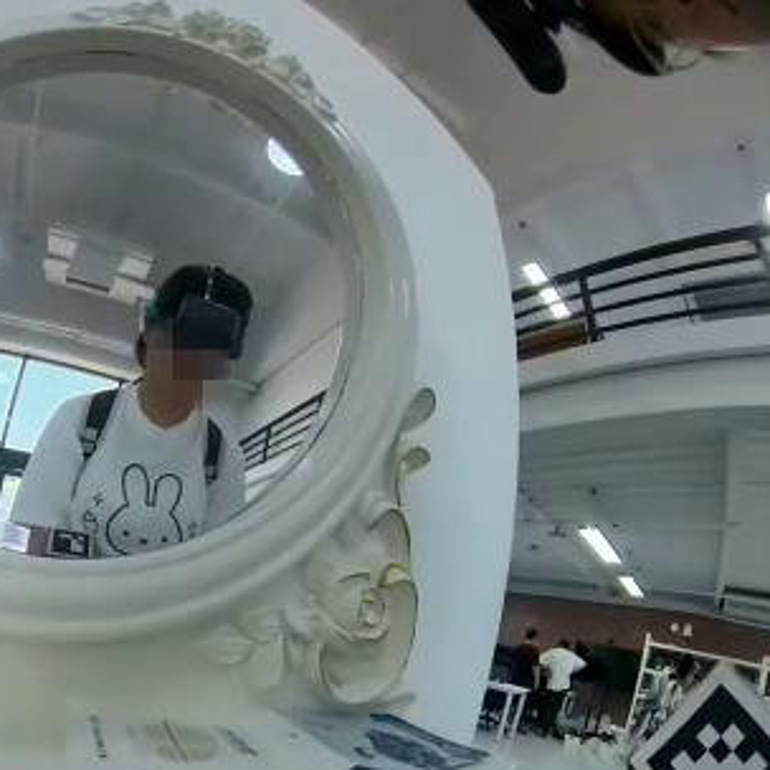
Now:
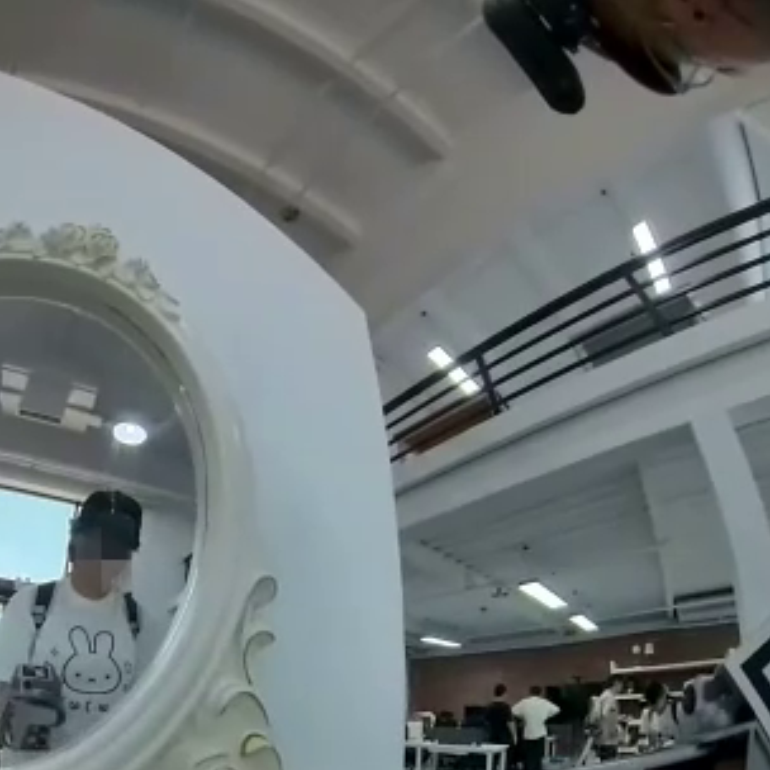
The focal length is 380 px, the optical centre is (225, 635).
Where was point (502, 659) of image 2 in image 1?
[539, 605]
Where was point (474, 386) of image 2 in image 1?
[566, 311]
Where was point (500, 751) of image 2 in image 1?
[520, 693]
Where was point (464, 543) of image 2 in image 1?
[532, 471]
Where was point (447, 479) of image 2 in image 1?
[533, 397]
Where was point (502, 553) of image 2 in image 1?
[569, 491]
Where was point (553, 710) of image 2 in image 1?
[579, 666]
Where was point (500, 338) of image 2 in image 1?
[607, 265]
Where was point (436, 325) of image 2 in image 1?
[535, 240]
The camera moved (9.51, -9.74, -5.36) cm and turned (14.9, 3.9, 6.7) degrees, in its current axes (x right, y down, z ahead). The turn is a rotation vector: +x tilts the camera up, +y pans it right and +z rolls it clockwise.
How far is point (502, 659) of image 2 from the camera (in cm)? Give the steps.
Same point in image 1: (539, 605)
Lens distortion: too large to triangulate
Depth by eye ≈ 564.3 cm
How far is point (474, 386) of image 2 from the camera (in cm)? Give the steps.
Same point in image 1: (566, 311)
Lens distortion: too large to triangulate
Depth by eye ≈ 262.0 cm
